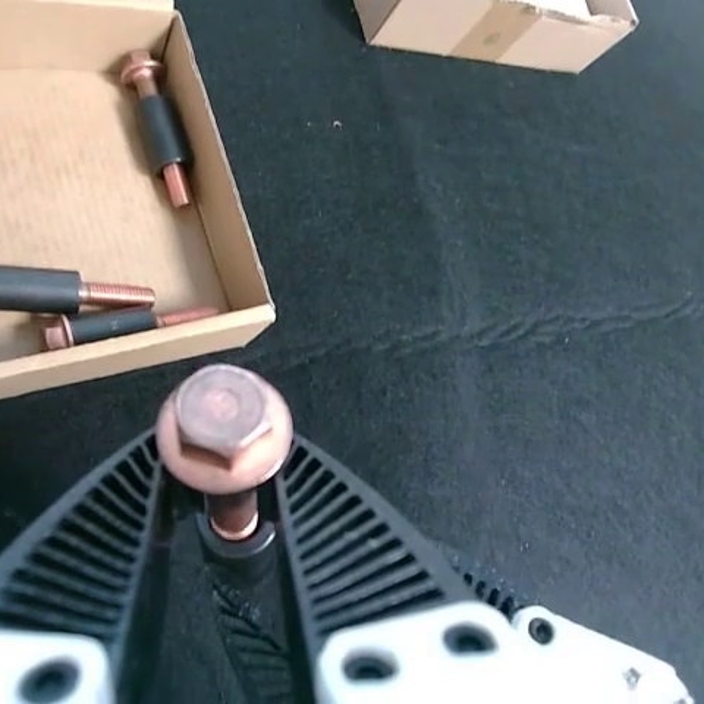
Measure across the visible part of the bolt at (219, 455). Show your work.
Real size ≈ 2.1 cm
Endpoints: (183, 483), (286, 405)
Apparent size = √((286 - 183)² + (483 - 405)²) = 129 px
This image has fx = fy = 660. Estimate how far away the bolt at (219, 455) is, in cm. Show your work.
Depth = focal length · real size / apparent size = 660 · 2.1 / 129 = 10.7 cm
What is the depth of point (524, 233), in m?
0.407
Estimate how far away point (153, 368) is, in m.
0.285
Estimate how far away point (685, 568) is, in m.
0.335
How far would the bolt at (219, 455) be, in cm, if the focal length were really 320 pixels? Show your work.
Depth = focal length · real size / apparent size = 320 · 2.1 / 129 = 5.2 cm
